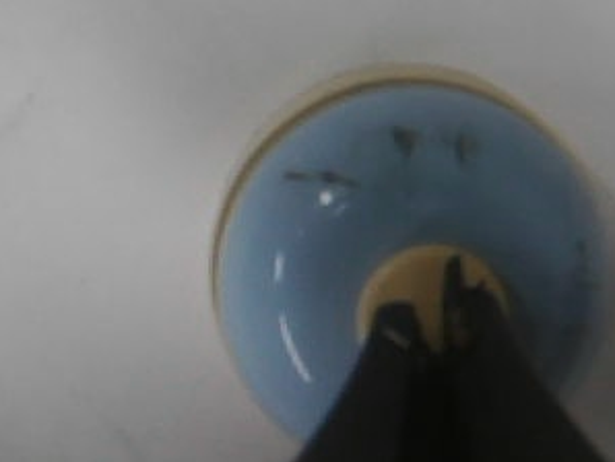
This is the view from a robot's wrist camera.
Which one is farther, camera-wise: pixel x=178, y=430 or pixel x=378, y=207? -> Pixel x=178, y=430.
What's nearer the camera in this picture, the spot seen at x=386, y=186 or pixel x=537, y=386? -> Pixel x=537, y=386.
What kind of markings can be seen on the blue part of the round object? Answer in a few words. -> A few small dark marks
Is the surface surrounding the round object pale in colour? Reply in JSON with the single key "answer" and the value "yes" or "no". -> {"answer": "yes"}
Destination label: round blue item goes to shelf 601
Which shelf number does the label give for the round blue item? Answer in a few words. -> Shelf 601
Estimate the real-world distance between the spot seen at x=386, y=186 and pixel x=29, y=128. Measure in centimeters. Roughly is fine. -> 6 cm.
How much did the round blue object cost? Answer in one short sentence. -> The photo doesn't show what it cost, so I can't tell.
